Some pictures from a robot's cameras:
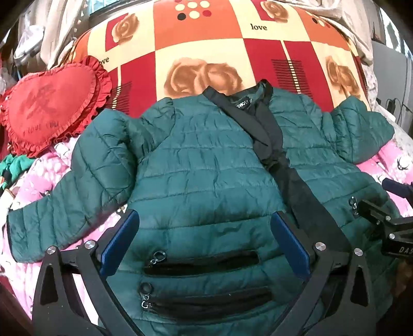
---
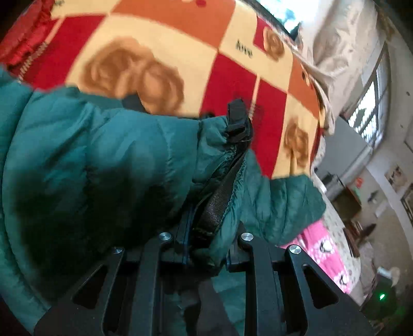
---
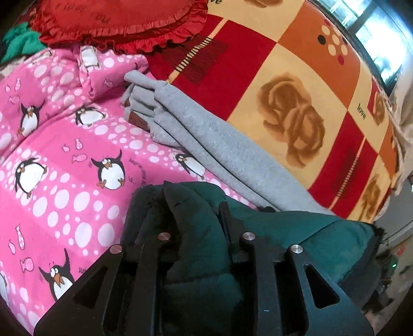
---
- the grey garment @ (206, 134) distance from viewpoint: 228 millimeters
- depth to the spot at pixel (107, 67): 182 millimeters
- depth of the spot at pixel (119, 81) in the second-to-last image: 214 millimeters
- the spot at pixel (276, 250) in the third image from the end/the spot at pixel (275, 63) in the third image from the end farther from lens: the spot at pixel (275, 63) in the third image from the end
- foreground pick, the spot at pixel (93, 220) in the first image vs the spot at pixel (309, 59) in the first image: the spot at pixel (93, 220) in the first image
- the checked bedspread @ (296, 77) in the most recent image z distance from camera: 269 millimeters
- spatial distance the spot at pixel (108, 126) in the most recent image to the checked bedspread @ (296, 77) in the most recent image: 386 millimeters
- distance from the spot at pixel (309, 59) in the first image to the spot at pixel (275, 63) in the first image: 148 millimeters
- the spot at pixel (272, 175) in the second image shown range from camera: 455 millimeters
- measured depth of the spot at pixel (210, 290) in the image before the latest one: 135 millimeters
